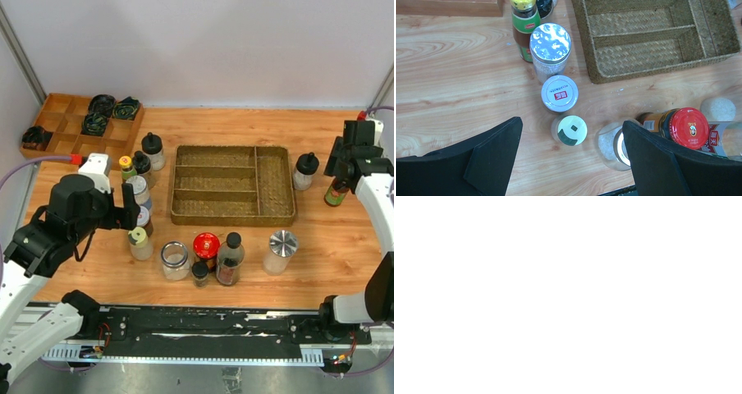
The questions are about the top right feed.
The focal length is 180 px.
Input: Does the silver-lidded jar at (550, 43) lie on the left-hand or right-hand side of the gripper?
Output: Left.
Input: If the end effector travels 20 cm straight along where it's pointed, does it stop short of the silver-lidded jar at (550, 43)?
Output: No.
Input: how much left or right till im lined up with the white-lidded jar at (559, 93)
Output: Left: 2.2 cm.
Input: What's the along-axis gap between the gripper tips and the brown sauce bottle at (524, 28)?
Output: Roughly 15.6 cm.
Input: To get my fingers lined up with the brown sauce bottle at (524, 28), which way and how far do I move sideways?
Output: Left: 7.1 cm.
